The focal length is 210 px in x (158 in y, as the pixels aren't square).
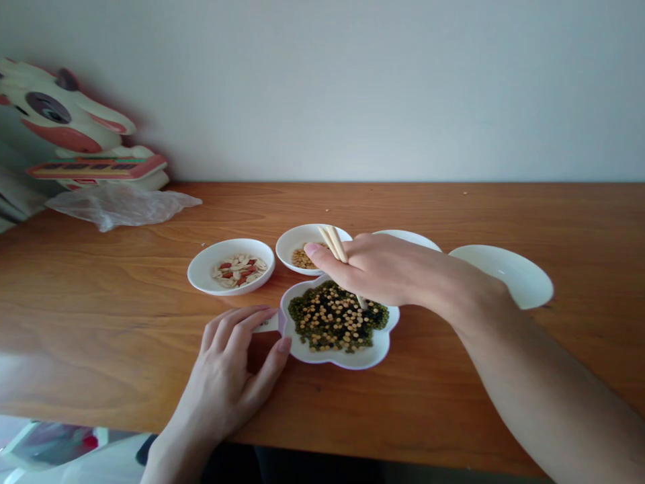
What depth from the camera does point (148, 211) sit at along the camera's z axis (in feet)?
1.467

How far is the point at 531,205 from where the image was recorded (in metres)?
0.454

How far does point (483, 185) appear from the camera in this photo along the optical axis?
0.525 metres

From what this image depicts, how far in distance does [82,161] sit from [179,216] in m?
0.309

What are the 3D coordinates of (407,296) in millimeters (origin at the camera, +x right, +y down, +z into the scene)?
(60, 51, 149)

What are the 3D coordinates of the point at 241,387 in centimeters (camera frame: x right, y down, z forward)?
(-7.5, 17.6, 18.8)

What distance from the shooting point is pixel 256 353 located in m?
0.239

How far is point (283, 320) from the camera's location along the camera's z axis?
0.247m

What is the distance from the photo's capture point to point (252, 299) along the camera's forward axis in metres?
0.308

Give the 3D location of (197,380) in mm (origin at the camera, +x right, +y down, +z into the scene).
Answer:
(-120, 175, 196)

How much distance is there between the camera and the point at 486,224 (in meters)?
0.411

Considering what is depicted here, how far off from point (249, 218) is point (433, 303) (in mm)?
408

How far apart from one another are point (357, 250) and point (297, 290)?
16.4 cm

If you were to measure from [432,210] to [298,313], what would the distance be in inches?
15.20

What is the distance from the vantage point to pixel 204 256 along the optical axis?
305mm

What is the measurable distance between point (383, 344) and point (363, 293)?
0.125 metres

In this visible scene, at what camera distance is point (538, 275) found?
25.9cm
